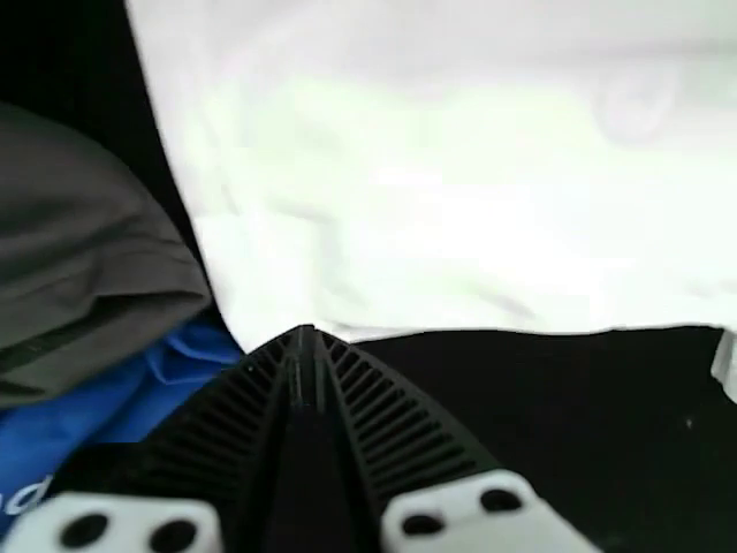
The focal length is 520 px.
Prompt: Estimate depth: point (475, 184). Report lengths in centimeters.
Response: 19.2 centimeters.

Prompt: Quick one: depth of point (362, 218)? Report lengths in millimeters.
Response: 196 millimeters.

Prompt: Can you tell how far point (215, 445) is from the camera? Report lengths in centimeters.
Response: 8.8 centimeters.

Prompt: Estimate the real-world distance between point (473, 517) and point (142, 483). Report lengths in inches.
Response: 2.0 inches.

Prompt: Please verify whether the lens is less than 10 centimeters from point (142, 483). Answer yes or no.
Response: Yes.

